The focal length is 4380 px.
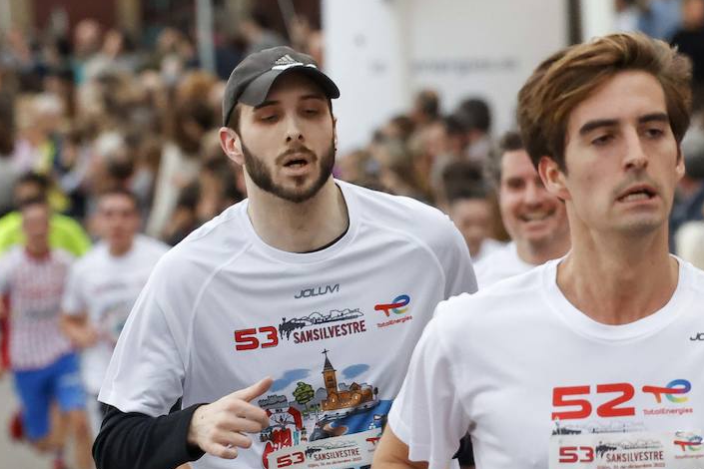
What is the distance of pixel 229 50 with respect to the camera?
5031cm

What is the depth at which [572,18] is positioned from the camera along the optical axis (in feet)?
101

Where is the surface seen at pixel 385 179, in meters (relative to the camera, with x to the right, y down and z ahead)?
(0.18, -0.29, 23.31)

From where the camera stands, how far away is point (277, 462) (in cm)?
933

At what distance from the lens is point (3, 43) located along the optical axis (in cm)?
5820

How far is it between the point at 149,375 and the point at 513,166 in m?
3.65

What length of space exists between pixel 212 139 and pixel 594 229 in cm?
2266

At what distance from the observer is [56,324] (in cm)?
2428

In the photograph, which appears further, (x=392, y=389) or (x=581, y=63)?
(x=392, y=389)

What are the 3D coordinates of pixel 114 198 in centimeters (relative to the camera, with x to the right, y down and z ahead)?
(-119, -18, 2203)

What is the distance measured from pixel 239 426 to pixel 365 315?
112 cm

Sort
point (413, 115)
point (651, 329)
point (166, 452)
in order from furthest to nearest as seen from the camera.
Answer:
point (413, 115) > point (166, 452) > point (651, 329)

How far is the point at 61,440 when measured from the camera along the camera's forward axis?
84.0 feet

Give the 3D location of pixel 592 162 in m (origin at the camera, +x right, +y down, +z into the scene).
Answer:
(0.39, -0.12, 7.10)

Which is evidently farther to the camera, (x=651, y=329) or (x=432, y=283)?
(x=432, y=283)

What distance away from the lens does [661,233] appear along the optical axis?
279 inches

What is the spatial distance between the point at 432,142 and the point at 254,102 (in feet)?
54.5

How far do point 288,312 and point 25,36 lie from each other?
49.0 m

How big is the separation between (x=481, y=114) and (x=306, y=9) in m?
44.6

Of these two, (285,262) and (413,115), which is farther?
(413,115)

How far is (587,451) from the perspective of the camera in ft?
23.3

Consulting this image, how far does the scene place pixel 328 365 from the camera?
9.34 m

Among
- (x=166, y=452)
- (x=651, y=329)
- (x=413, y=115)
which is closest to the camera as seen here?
(x=651, y=329)
